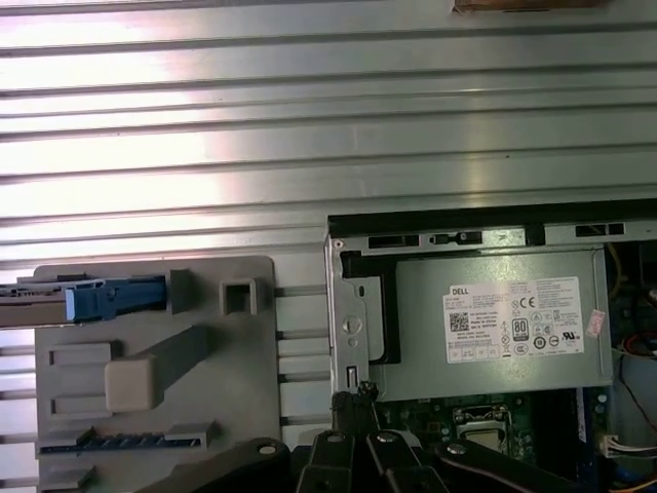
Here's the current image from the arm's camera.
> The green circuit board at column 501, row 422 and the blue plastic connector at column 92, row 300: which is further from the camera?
green circuit board
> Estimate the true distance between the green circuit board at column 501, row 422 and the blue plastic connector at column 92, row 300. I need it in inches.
13.3
